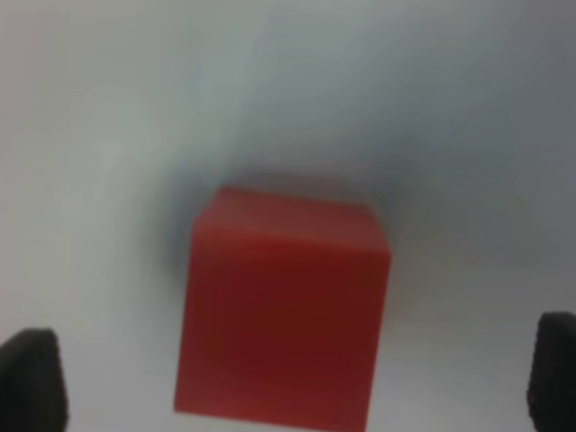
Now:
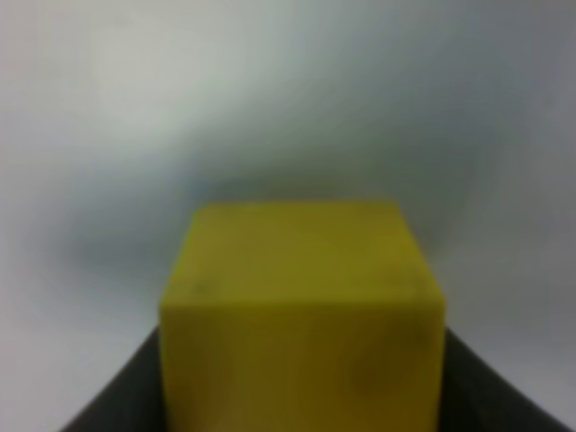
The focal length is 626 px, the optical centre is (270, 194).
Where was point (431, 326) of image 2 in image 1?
moved
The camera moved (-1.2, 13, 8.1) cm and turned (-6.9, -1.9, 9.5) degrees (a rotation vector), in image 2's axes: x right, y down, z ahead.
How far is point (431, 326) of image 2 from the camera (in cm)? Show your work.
Match in image 1: it moved, so can't triangulate
Depth by eye ≈ 9.7 cm
